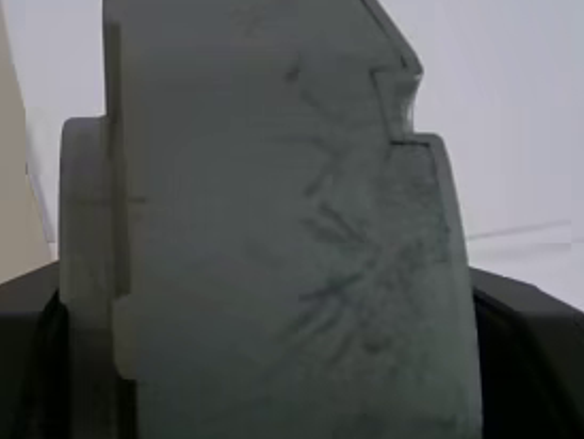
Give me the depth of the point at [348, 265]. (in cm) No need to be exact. 7 cm or so.
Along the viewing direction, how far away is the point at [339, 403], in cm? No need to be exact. 7 cm.
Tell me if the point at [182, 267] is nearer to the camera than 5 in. yes
